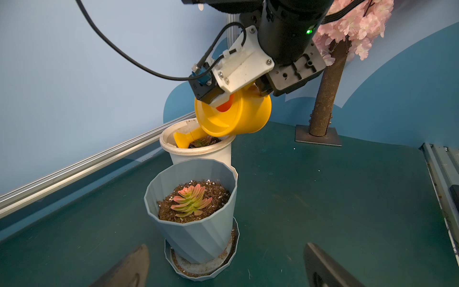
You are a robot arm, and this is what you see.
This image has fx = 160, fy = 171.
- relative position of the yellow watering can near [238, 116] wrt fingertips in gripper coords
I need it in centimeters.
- Right by 1.7 centimetres, then up by 3.0 centimetres, then forward by 16.4 centimetres
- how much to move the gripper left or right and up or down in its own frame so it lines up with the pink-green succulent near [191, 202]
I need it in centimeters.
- Left by 5.4 centimetres, then down by 8.6 centimetres
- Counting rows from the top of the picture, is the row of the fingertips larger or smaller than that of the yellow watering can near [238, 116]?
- Larger
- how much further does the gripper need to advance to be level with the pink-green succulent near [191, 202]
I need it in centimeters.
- 12.9 centimetres
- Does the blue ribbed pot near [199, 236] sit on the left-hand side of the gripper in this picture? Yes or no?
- Yes
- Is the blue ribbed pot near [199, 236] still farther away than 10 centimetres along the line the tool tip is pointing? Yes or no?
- No
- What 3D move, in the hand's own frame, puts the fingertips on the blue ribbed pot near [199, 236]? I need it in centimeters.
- Left by 3.4 centimetres, then down by 8.4 centimetres, then forward by 7.2 centimetres
